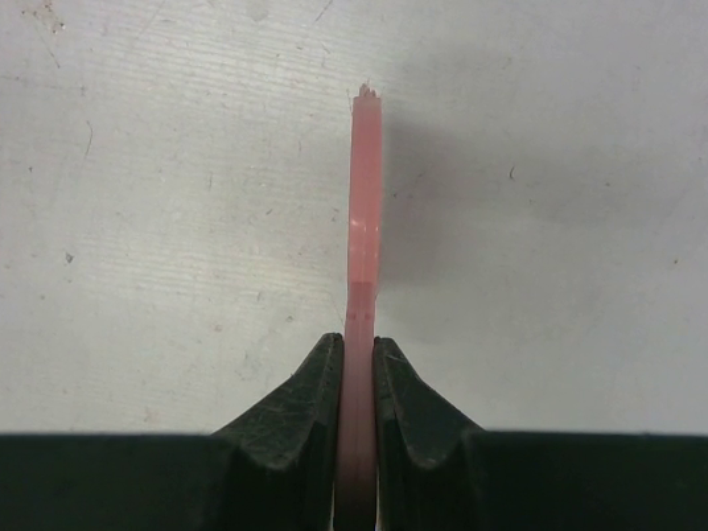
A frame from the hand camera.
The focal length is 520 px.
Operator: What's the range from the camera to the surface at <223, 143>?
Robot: 285 millimetres.
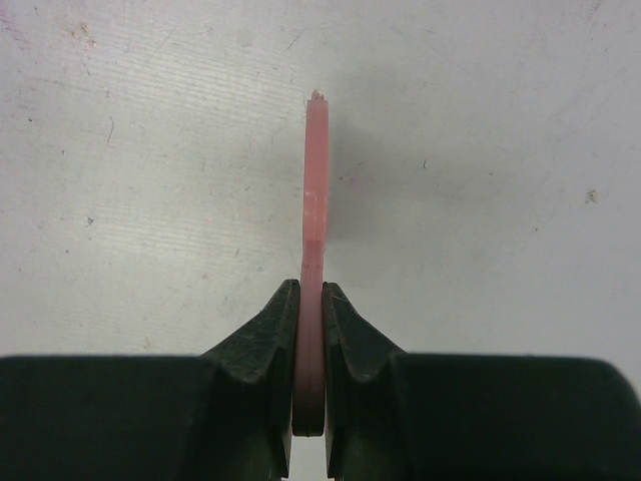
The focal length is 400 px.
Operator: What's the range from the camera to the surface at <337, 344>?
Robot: 86 millimetres.
